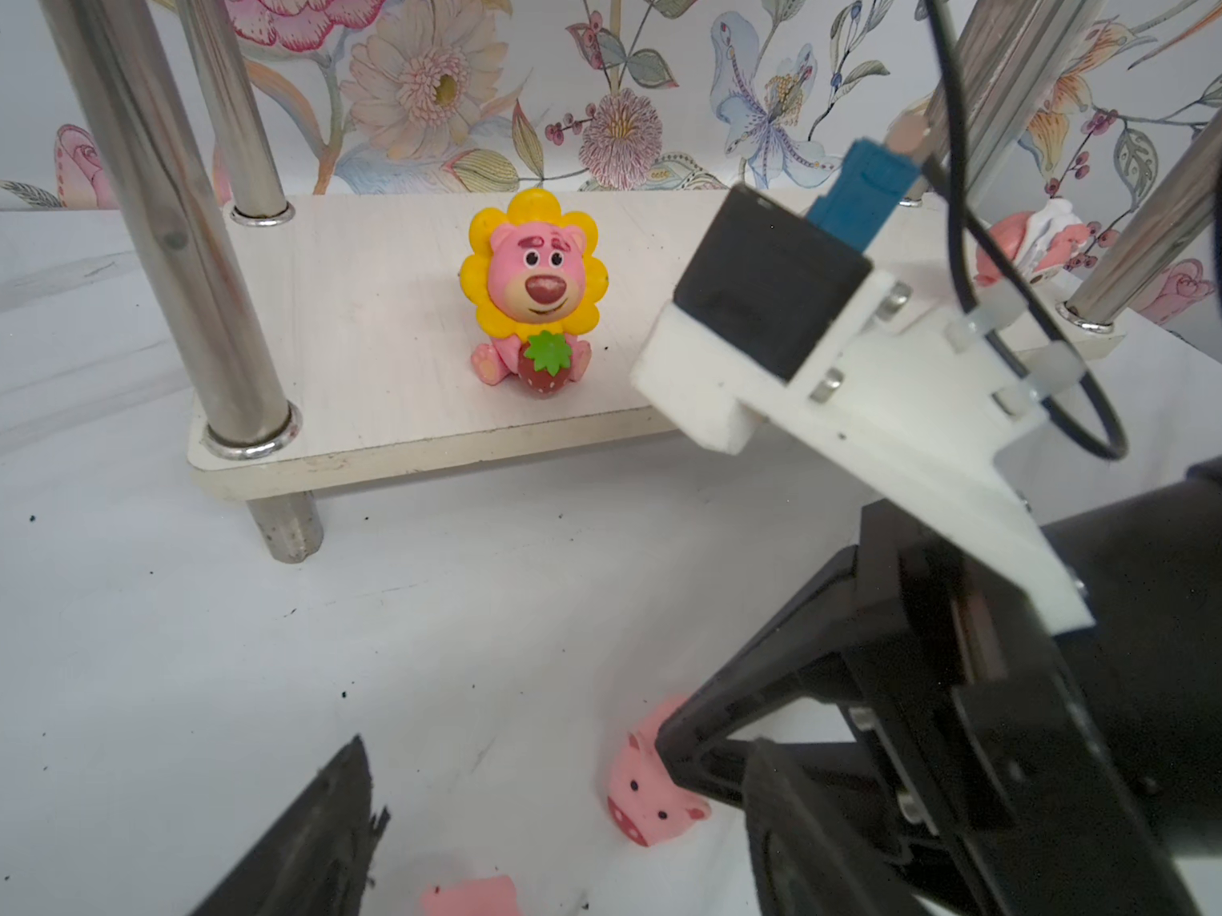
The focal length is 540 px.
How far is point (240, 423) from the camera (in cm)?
17.8
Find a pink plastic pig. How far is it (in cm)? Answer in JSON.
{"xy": [656, 809], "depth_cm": 18.5}
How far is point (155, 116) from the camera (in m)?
0.121
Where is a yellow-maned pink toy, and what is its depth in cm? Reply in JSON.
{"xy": [532, 278], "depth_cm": 19.2}
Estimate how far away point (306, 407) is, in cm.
20.2
